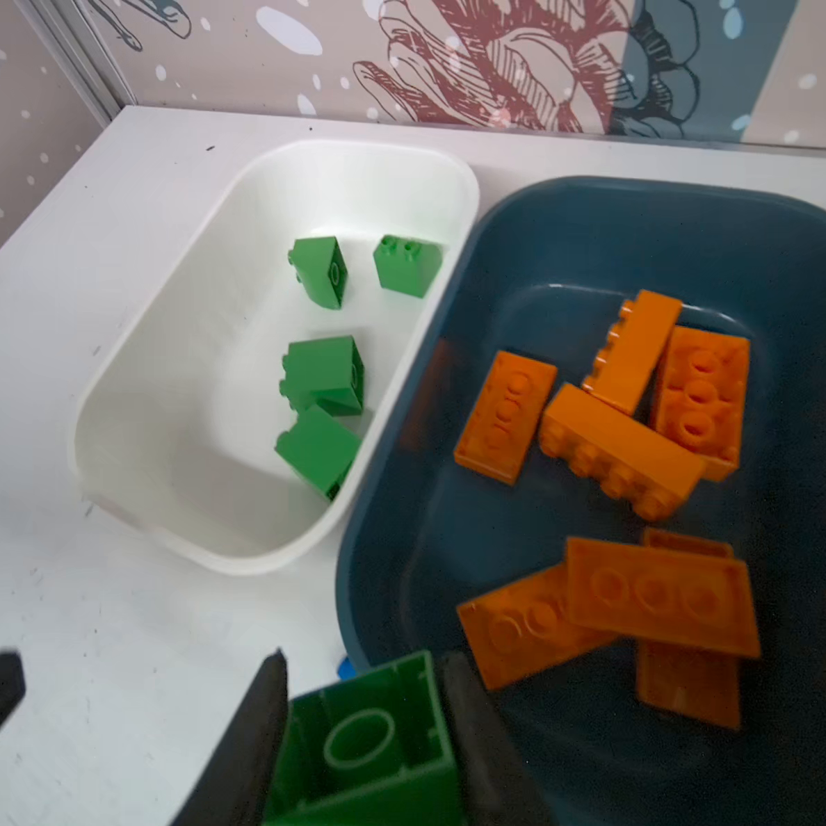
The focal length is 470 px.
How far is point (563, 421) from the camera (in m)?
0.21
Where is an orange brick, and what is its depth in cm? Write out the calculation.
Pixel: (503, 421)
Endpoints: (482, 474), (528, 359)
Apparent size = √((528 − 482)² + (474 − 359)²) = 124 px
Real size ≈ 6.7 cm
Distance from the camera = focal length × real size ÷ apparent size = 470 × 6.7 ÷ 124 = 25.4 cm
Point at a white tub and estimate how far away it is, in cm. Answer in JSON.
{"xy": [183, 418], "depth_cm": 30.2}
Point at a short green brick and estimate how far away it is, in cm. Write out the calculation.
Pixel: (405, 258)
Endpoints: (398, 291), (412, 239)
Apparent size = √((412 − 398)² + (291 − 239)²) = 54 px
Real size ≈ 3.2 cm
Distance from the camera = focal length × real size ÷ apparent size = 470 × 3.2 ÷ 54 = 27.9 cm
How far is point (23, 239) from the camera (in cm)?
45.7
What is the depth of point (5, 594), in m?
0.28
